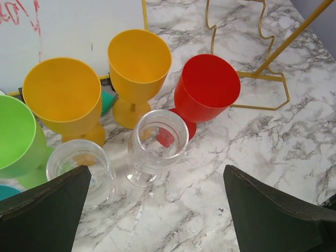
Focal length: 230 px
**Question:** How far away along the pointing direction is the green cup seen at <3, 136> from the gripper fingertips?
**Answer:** 10.6 cm along the approach axis.

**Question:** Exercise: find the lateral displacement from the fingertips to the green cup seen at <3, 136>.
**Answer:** Approximately 20.0 cm left.

